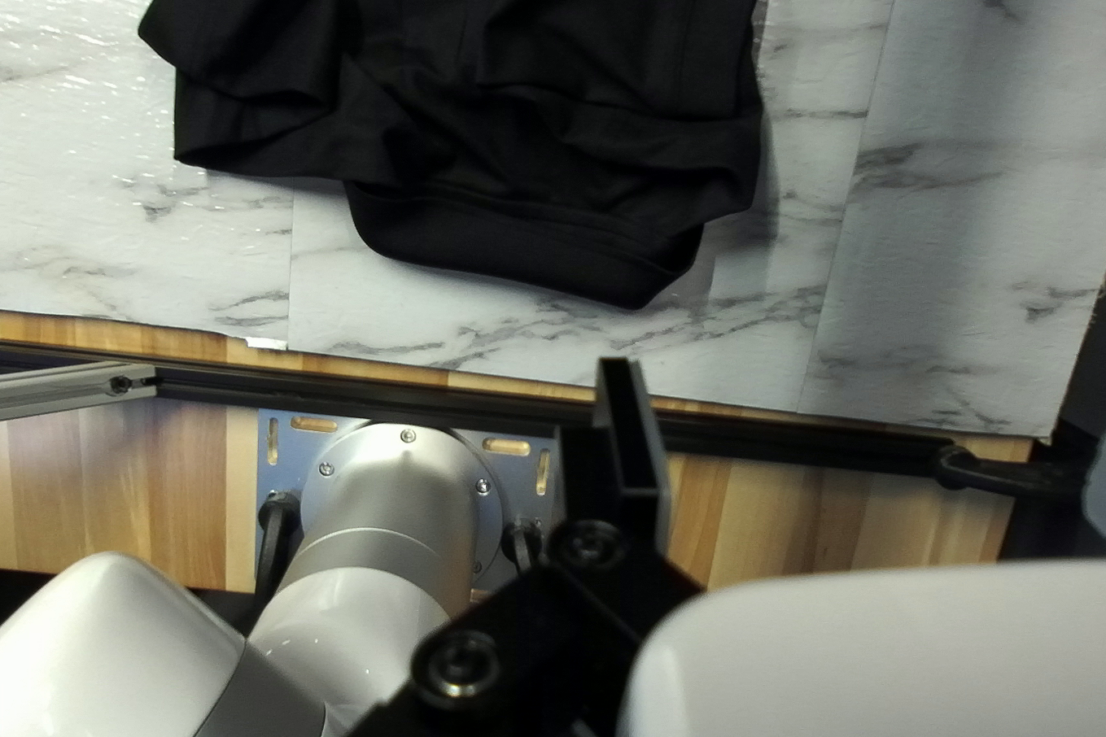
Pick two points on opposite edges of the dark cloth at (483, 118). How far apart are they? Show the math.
True size ≈ 30.3 cm
Edges: (175, 118), (759, 118)
Apparent size = 759 − 175 = 584 px
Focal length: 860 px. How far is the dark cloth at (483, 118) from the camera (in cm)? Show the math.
Depth = focal length × true size ÷ apparent size = 860 × 30.3 ÷ 584 = 44.6 cm
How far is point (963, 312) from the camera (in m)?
0.50
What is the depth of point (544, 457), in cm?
52.6
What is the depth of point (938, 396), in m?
0.51
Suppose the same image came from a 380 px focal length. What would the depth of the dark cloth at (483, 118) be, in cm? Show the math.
Depth = focal length × true size ÷ apparent size = 380 × 30.3 ÷ 584 = 19.7 cm
